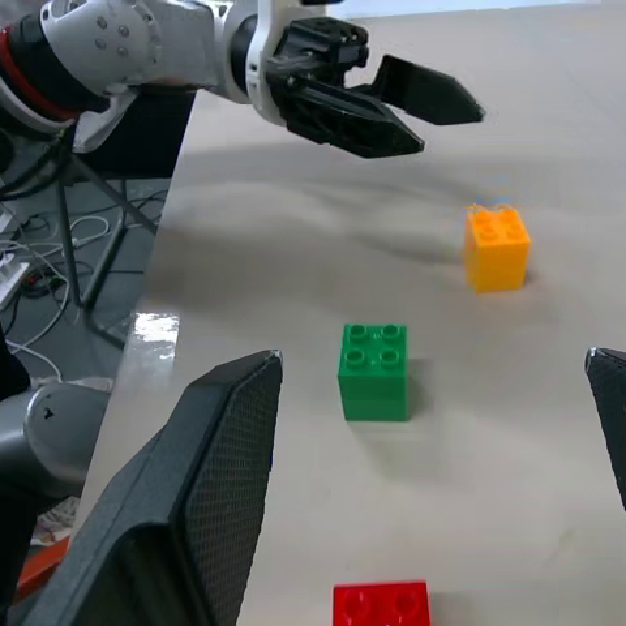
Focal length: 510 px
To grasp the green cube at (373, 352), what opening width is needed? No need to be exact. Side to side, the width of the green cube at (373, 352) is about 0.03 m.
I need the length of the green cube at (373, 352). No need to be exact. The actual length of the green cube at (373, 352) is close to 0.04 m.
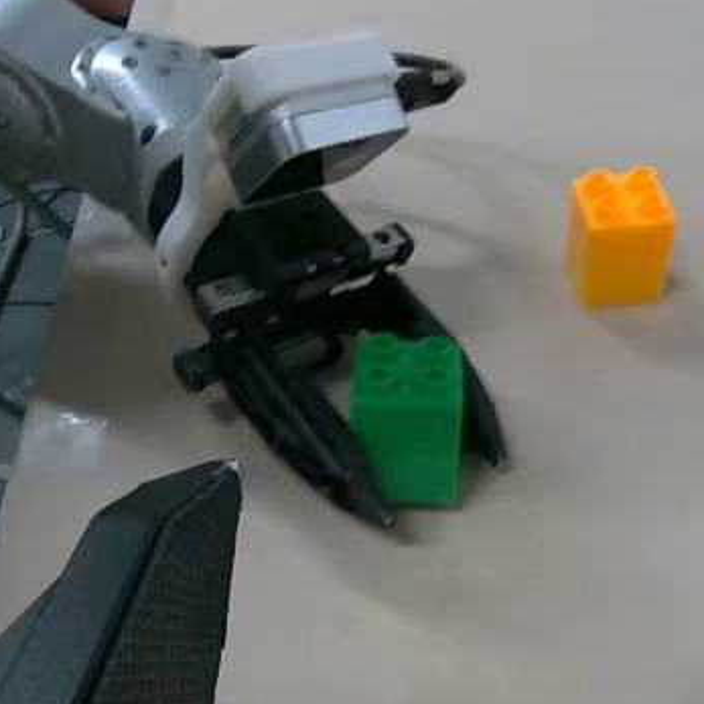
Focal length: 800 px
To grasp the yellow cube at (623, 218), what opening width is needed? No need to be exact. Side to side, the width of the yellow cube at (623, 218) is about 0.04 m.
